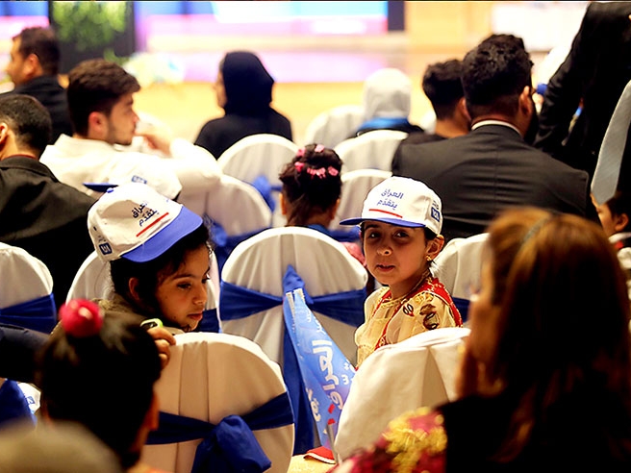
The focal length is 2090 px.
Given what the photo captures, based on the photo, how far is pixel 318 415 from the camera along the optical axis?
4.78 metres

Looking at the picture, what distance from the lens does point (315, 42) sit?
20.3 m

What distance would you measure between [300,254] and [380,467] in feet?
10.9

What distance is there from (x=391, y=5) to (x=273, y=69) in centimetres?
134

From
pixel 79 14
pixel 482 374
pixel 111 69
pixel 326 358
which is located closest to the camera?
pixel 482 374

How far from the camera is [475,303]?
2814mm

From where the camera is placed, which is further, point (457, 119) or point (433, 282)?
point (457, 119)

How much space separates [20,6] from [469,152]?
1228 centimetres

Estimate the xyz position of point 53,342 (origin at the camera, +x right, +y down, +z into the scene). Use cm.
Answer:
(-37, 15, 294)

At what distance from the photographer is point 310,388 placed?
190 inches

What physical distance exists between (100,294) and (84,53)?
12.6m

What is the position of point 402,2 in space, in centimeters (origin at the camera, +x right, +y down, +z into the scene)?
(83, -224, 2002)

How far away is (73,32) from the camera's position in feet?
59.1

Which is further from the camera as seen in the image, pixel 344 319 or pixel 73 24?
pixel 73 24

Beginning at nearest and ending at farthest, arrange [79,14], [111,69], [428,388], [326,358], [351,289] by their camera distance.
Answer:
1. [428,388]
2. [326,358]
3. [351,289]
4. [111,69]
5. [79,14]

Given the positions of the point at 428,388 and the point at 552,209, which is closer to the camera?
the point at 428,388

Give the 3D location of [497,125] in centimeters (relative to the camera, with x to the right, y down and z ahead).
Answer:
(60, -36, 684)

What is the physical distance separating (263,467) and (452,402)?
3.26 ft

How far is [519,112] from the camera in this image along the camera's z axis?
279 inches

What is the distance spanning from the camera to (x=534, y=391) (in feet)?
8.64

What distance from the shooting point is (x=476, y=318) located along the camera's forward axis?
279cm

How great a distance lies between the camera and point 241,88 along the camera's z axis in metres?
11.6

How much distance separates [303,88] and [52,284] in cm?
1443
